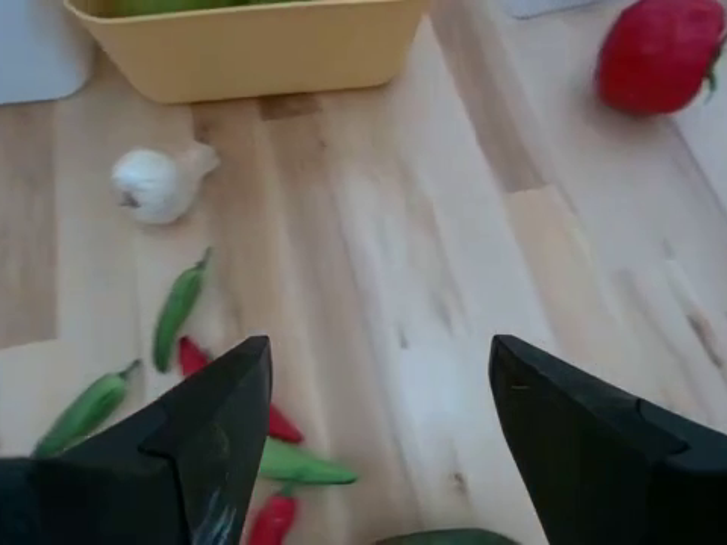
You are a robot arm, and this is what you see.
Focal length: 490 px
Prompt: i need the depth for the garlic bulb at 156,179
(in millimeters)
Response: 253 mm.

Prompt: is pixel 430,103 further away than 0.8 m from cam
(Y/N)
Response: N.

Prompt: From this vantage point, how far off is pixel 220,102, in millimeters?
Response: 319 mm.

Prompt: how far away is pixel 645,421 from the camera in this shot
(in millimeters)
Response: 68 mm.

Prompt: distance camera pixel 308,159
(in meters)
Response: 0.306 m.

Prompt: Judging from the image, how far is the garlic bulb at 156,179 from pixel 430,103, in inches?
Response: 7.1 in.

